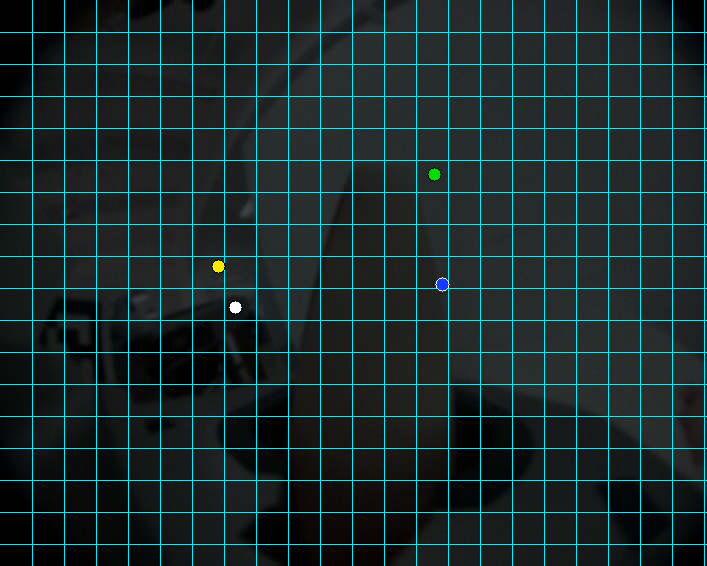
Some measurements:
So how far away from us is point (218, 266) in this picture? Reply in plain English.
The depth is 166.0 in.
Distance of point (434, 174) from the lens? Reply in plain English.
Around 15.9 in.
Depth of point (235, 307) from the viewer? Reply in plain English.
That's 6.2 in.
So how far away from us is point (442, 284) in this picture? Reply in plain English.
Somewhere near 17.8 in.
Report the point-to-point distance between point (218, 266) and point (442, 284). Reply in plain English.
The distance is about 212.8 in.
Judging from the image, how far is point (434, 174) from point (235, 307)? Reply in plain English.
Best guess: 20.1 in.
